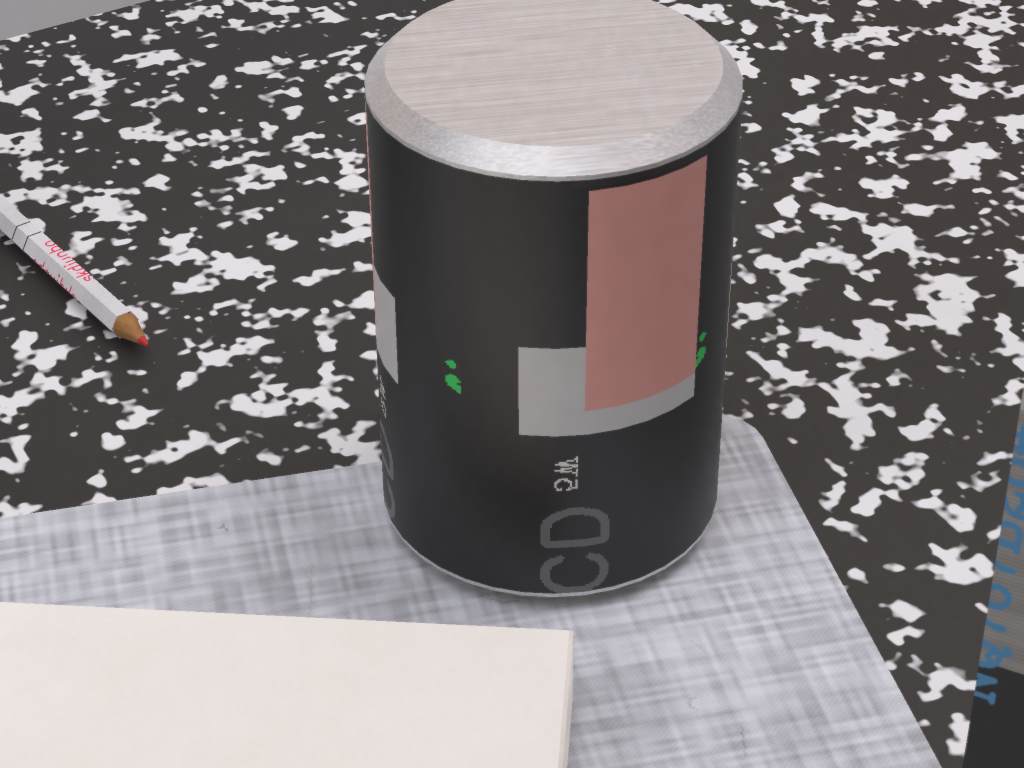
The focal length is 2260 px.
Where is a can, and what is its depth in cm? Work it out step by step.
Pixel: (552, 286)
Edges: (374, 299), (729, 299)
Size in pixels = 729 - 374 = 355 px
Real size ≈ 7.2 cm
Distance = focal length · real size / size in pixels = 2260 · 7.2 / 355 = 45.8 cm
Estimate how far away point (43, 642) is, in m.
0.438
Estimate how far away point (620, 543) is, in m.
0.468
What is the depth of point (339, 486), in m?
0.510
